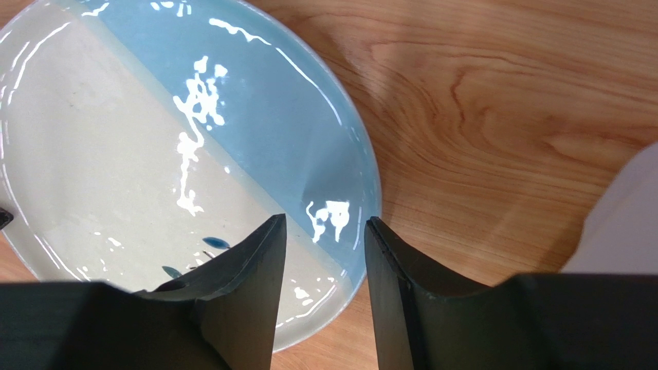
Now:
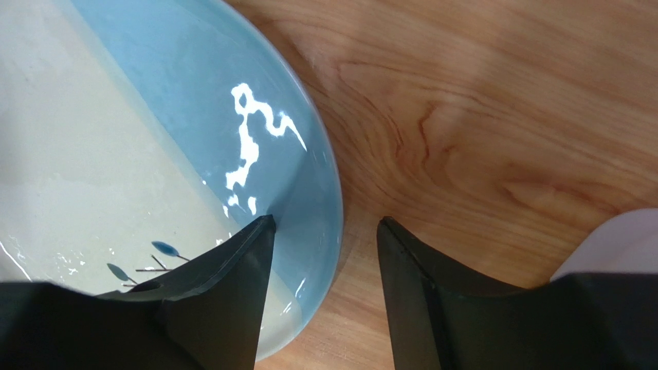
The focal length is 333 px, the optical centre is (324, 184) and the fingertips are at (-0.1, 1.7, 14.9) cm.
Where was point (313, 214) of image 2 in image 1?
[352, 191]
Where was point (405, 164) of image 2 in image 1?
[442, 131]
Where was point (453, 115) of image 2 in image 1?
[484, 77]
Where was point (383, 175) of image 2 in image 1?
[422, 143]
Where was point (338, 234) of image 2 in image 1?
[377, 208]
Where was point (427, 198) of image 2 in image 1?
[467, 161]
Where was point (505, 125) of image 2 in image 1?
[538, 80]
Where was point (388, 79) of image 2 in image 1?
[417, 52]
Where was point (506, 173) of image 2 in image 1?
[545, 127]
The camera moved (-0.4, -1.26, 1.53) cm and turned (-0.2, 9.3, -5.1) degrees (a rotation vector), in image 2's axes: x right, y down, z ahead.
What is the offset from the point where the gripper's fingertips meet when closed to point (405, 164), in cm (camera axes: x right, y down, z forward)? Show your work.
Same point in image 1: (442, 131)
Lens distortion: small
Corrected for the turn = (442, 131) rotated by (0.2, -9.3, 5.1) degrees = (388, 140)
Parallax in y = 140 - 164 = -24 px
Pixels from centre = 140 - 184 = -44 px
Depth = (focal length * move down - pixels from centre * move ahead) / parallax = (333 * (-1.26) - (-44) * 1.53) / (-24) = (-419.58 - (-67.32)) / (-24) = -352.26 / (-24) = 14.7 cm
Right of the camera = (x - centre x) * depth / focal length = (405 - 324) * 14.7 / 333 = 3.6 cm
Down from the camera = (y - centre y) * depth / focal length = (164 - 184) * 14.7 / 333 = -0.9 cm
From the fingertips = (right, down, depth) - fingertips = (3.6, -0.9, 14.7) - (-0.1, 1.7, 14.9) = (3.7, -2.6, -0.2) cm
Between the fingers? no
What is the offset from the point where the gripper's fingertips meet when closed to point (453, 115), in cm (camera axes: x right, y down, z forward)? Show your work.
Same point in image 1: (484, 77)
Lens distortion: small
Corrected for the turn = (484, 77) rotated by (0.2, -9.3, 5.1) degrees = (430, 94)
Parallax in x = 430 - 453 = -23 px
Pixels from centre = 430 - 324 = 106 px
Depth = (focal length * move right - pixels from centre * move ahead) / parallax = (333 * (-0.4) - 106 * 1.53) / (-23) = (-133.2 - 162.18) / (-23) = -295.38 / (-23) = 12.8 cm
Right of the camera = (x - centre x) * depth / focal length = (453 - 324) * 12.8 / 333 = 5.0 cm
Down from the camera = (y - centre y) * depth / focal length = (115 - 184) * 12.8 / 333 = -2.7 cm
From the fingertips = (right, down, depth) - fingertips = (5.0, -2.7, 12.8) - (-0.1, 1.7, 14.9) = (5.1, -4.4, -2.1) cm
Between the fingers? no
